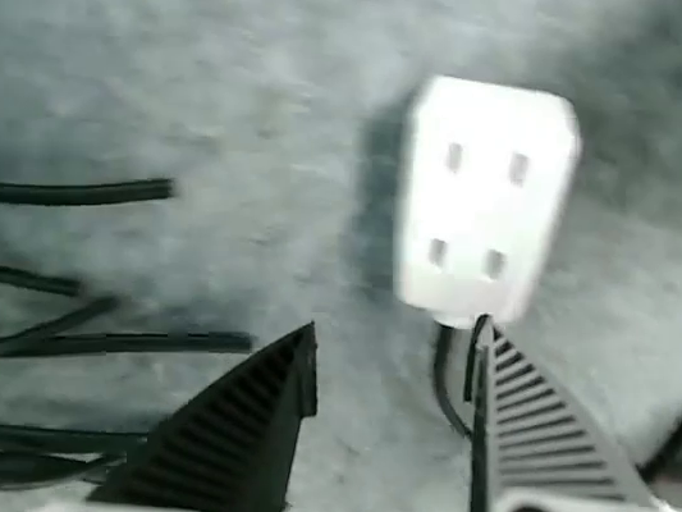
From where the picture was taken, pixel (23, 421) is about 0.177 m away.
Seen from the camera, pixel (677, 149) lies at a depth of 0.135 m.
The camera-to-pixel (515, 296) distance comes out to 0.137 m.
